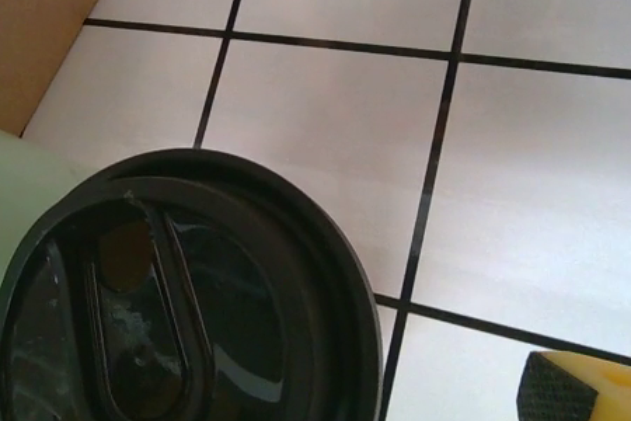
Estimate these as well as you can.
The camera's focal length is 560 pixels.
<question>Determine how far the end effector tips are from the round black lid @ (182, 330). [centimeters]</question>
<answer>2 cm</answer>
